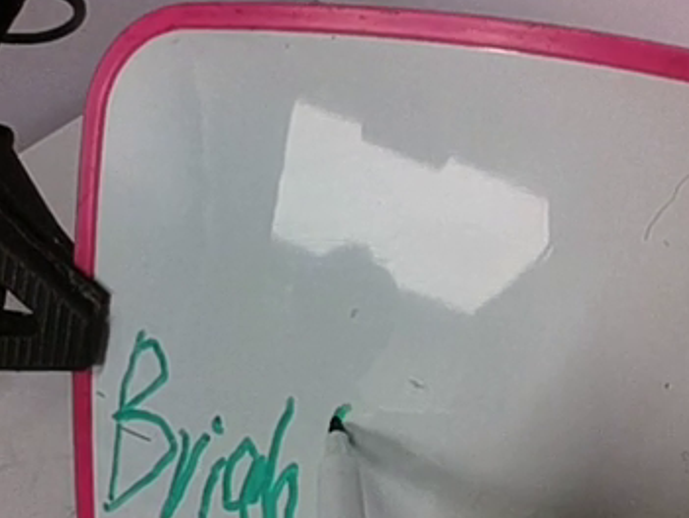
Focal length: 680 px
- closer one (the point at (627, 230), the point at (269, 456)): the point at (627, 230)
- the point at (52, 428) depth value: 14 in
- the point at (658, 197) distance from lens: 4 in
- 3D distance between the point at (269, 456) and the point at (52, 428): 11 in
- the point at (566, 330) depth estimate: 5 in
